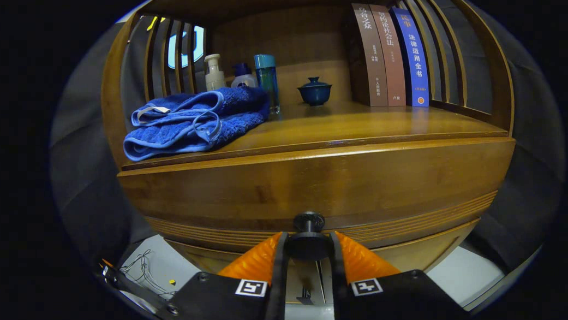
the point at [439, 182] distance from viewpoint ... 10.8 cm
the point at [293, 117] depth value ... 26.5 cm
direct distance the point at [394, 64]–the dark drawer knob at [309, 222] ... 32.1 cm
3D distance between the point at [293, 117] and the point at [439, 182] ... 21.8 cm
